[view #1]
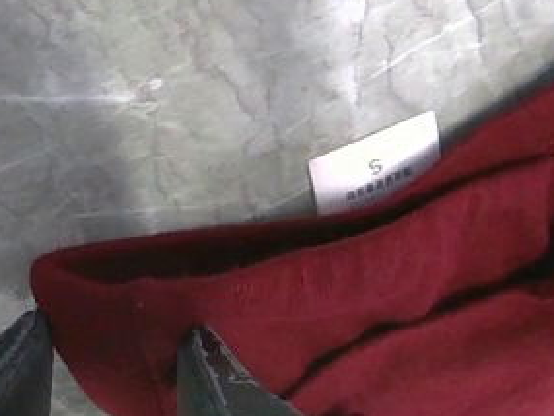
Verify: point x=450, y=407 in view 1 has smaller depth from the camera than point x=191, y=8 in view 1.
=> no
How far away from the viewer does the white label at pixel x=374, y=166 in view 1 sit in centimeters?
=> About 17.3 cm from the camera.
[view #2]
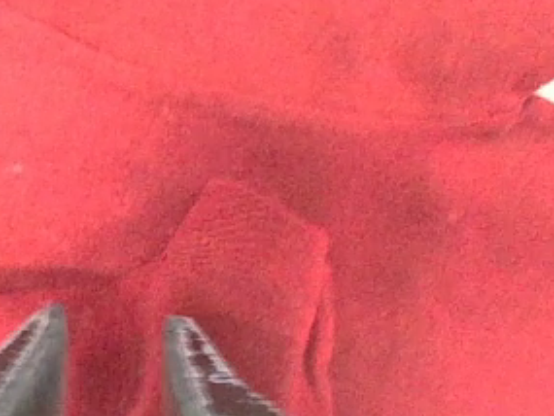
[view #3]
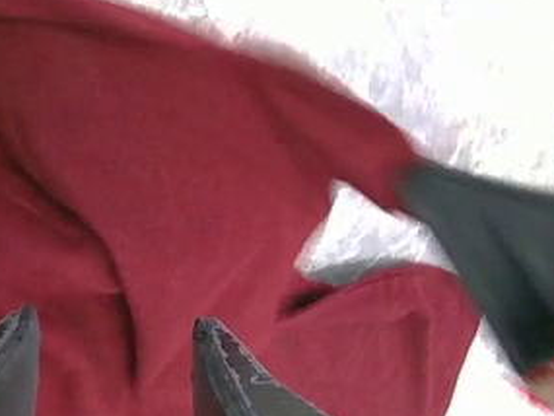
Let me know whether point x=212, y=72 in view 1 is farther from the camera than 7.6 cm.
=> yes
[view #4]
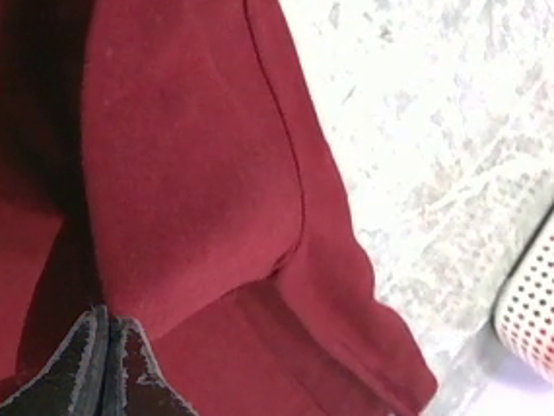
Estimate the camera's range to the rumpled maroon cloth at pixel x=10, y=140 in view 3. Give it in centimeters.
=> Somewhere near 23.4 cm.
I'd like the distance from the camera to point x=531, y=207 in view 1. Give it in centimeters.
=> Its depth is about 18.8 cm.
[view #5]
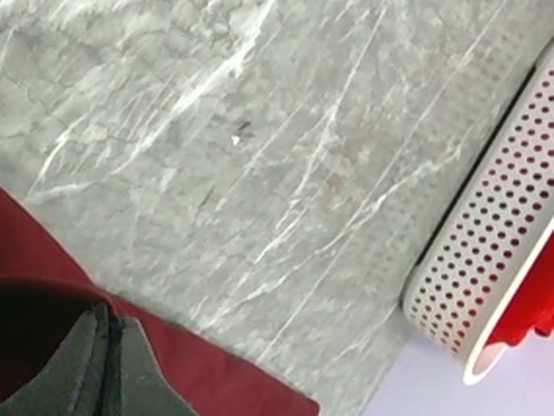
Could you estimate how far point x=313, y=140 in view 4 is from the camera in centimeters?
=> Its depth is about 39.7 cm.
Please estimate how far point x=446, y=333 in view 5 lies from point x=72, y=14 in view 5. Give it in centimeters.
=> About 56.1 cm apart.
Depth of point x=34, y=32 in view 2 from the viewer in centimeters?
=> I'd say 19.8 cm.
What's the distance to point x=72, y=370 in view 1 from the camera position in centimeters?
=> That's 15.7 cm.
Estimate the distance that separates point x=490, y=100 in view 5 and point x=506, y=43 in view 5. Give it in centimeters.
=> approx 5.8 cm
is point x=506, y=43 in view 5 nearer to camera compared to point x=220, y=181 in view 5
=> no
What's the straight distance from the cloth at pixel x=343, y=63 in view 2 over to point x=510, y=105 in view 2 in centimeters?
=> Just about 5.1 cm.
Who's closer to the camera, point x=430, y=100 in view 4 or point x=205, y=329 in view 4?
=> That would be point x=205, y=329 in view 4.
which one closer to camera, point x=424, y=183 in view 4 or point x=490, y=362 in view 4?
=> Point x=424, y=183 in view 4 is closer to the camera.
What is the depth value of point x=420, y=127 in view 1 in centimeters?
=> Around 17.3 cm.
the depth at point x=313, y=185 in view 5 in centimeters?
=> 44.4 cm.
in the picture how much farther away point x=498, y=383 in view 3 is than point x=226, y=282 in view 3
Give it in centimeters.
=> Looks like 41.2 cm.
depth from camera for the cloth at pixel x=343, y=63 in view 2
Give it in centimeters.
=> The cloth at pixel x=343, y=63 in view 2 sits about 22.0 cm away.
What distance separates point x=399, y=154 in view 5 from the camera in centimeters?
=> It's 54.4 cm away.
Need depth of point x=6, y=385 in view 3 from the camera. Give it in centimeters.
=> Looks like 10.9 cm.
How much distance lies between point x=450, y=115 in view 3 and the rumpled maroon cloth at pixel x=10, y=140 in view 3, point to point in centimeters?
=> The distance is about 33.1 cm.
